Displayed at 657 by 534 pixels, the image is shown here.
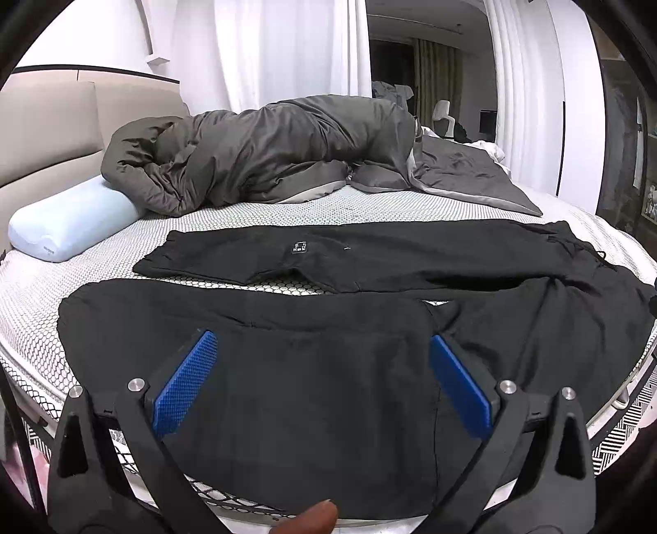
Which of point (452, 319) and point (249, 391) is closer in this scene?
point (249, 391)

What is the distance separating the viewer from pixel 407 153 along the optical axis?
33.02 inches

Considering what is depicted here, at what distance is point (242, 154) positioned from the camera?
0.690 metres

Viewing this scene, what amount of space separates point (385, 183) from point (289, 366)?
0.766 metres

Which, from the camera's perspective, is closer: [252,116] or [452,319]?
[452,319]

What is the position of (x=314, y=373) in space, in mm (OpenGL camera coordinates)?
(-11, -86, -194)

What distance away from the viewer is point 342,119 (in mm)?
825

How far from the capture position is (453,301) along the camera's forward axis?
0.899 ft

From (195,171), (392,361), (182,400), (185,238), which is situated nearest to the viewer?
(182,400)

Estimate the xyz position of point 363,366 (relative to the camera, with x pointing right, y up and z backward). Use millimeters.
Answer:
(29, -82, -198)

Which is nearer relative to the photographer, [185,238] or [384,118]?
[185,238]

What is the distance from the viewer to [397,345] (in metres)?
0.217

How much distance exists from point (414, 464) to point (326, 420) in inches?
2.79

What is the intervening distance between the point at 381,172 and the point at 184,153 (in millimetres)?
683

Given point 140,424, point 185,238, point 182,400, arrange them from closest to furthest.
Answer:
point 140,424 < point 182,400 < point 185,238

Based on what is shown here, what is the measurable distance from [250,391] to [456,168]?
45.84 inches

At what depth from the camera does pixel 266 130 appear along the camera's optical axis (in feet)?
2.370

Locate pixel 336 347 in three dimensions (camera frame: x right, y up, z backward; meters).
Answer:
(0.007, -0.071, -0.215)

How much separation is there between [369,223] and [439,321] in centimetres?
30.8

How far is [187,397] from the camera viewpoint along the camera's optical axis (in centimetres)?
7.8

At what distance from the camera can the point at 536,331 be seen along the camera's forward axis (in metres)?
0.210

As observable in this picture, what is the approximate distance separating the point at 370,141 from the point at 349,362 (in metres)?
0.854

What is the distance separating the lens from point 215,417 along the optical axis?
152 millimetres
